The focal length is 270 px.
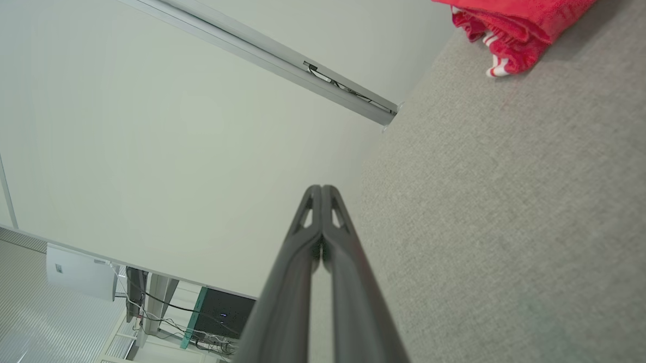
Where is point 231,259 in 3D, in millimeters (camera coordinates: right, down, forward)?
(-367, 316, 1077)

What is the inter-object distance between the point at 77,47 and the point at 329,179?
699mm

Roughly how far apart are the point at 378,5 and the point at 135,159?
77.1 cm

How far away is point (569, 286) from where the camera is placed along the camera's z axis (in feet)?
0.411

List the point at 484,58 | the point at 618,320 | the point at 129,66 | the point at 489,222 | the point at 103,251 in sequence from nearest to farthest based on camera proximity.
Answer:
the point at 618,320 → the point at 489,222 → the point at 484,58 → the point at 129,66 → the point at 103,251

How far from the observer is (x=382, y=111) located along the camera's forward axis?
2.281 ft

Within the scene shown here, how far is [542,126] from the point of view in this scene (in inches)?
6.54

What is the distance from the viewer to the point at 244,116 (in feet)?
2.294

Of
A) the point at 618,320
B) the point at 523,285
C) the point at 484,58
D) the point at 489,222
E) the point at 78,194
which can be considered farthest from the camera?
the point at 78,194

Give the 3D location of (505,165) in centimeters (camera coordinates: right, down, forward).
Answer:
(12.6, -1.1, 18.0)

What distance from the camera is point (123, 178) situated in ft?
2.707

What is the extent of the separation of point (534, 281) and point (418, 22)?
1.928 feet

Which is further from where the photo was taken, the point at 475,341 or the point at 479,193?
the point at 479,193

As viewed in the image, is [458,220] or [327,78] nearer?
[458,220]

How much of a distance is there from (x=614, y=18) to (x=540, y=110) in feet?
0.211

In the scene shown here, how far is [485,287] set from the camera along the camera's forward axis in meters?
0.163

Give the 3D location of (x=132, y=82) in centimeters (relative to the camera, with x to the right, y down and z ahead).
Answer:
(-46.7, -24.4, 64.4)

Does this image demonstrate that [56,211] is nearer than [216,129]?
No

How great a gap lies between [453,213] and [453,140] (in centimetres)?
7.2

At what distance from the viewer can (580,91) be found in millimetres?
152

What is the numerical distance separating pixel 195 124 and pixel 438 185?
671mm

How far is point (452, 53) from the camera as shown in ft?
1.020

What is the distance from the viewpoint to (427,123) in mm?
293
